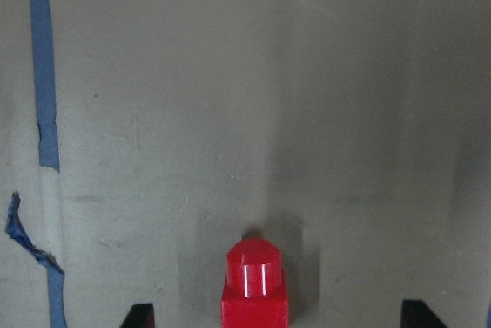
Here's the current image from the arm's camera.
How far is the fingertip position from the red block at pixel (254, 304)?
approx. 3 centimeters
